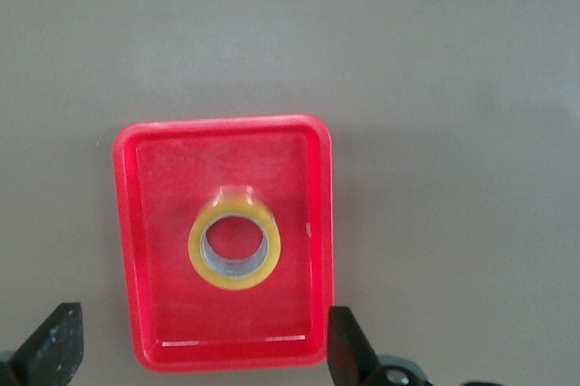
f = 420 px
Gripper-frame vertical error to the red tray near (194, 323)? down: 8.2 in
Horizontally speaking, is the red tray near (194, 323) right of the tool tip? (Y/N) N
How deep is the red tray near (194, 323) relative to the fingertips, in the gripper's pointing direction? 15.4 in
